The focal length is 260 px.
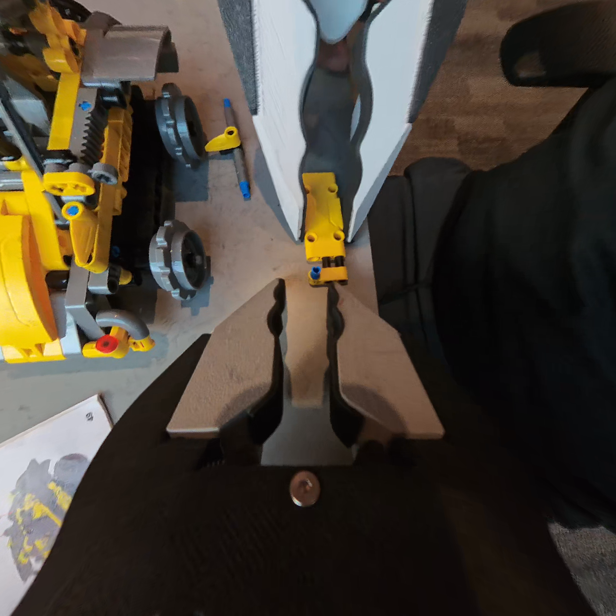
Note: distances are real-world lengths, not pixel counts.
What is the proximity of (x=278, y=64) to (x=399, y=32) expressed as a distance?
5.0 centimetres

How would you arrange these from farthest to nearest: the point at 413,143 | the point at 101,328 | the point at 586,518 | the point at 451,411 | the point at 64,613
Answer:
the point at 413,143
the point at 586,518
the point at 101,328
the point at 451,411
the point at 64,613

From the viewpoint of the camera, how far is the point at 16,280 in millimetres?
100

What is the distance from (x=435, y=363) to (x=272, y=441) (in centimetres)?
9.6

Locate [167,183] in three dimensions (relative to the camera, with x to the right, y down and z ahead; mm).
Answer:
(-89, -79, 164)

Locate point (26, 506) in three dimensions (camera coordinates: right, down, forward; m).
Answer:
(-0.135, 0.095, 0.124)

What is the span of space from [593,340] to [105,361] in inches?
11.10

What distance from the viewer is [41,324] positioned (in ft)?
0.347

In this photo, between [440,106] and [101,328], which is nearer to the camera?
[101,328]

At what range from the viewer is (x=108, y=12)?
0.189m

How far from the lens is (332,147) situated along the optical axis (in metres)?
0.176

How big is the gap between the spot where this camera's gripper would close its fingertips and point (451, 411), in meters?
0.102

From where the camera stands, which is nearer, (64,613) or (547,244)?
(64,613)

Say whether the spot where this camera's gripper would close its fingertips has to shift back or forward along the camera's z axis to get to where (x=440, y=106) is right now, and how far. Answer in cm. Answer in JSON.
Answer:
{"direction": "forward", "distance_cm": 88.3}

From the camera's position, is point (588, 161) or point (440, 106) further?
point (440, 106)

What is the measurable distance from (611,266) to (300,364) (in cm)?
18.4

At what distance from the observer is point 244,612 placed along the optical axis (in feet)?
0.121

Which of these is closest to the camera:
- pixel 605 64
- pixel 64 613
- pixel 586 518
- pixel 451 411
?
pixel 64 613

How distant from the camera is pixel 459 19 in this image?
10.2 centimetres

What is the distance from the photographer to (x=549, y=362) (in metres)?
0.178

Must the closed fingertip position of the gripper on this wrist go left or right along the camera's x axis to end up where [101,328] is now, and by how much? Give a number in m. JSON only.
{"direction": "left", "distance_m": 0.094}

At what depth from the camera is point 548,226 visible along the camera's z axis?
179 millimetres

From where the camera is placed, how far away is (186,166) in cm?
15.3

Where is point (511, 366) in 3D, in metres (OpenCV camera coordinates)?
(0.158, 0.045, 0.201)

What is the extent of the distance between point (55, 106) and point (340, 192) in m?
0.142

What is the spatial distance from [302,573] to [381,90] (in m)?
0.158

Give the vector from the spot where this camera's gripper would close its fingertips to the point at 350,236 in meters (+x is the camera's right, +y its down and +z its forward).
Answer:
(0.026, -0.028, 0.002)
